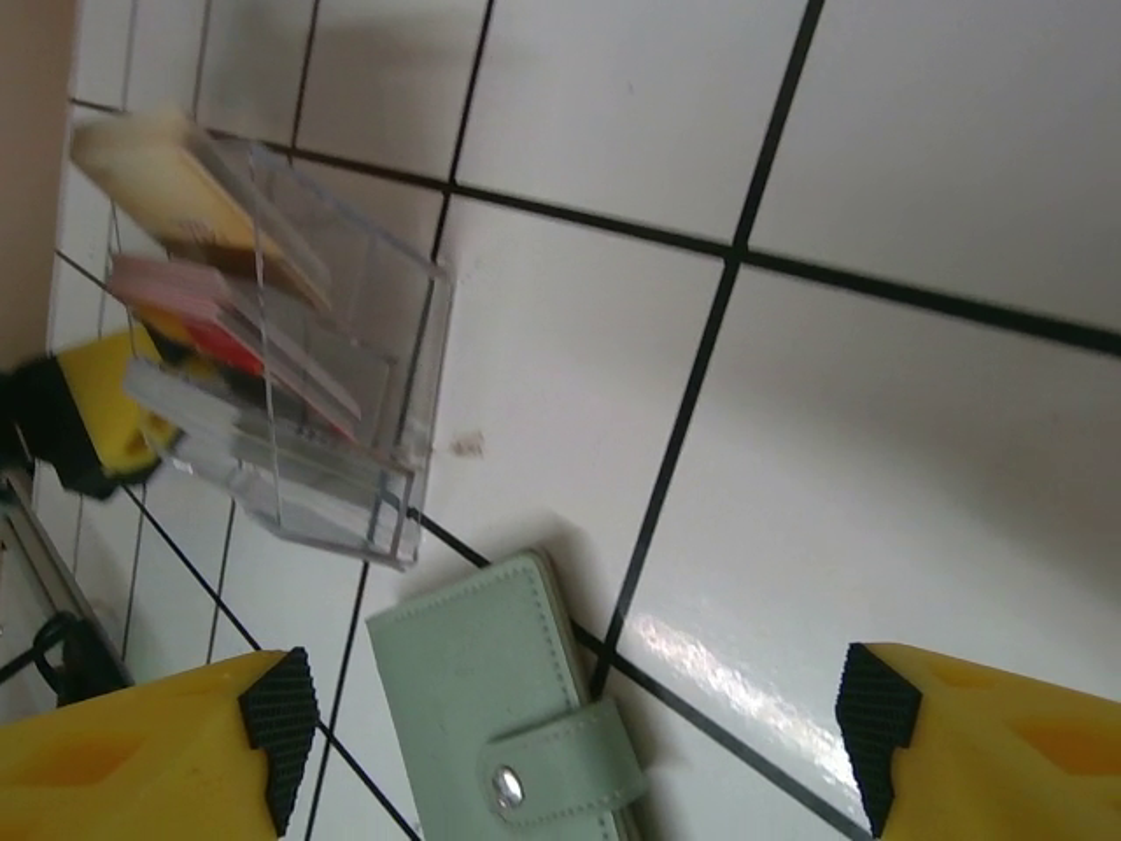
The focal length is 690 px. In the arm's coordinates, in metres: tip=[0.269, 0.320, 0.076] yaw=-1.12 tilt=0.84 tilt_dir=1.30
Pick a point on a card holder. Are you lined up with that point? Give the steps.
Card holder: at (508, 699)
Going straight down, the gripper lands at: (780, 602)
Gap right in the image ≈ -0.070 m
Gap up in the image ≈ -0.032 m
Image right, in the arm's axes = (cos(yaw), sin(yaw)) = (cos(-1.12), sin(-1.12)) = (0.436, -0.900)
Image up, in the arm's axes = (-sin(yaw), cos(yaw)) = (0.900, 0.436)
Move = gap right × image right + gap up × image up = -0.070 × (0.436, -0.900) + (-0.032) × (0.900, 0.436) = (-0.059, 0.049) m
Goal = tip + move = (0.269, 0.320) + (-0.059, 0.049) = (0.210, 0.369) m
Length of the move = √((-0.059)² + 0.049²) = 0.077 m
Lined up (within 0.02 m)? 0.077 ≥ 0.02, so no
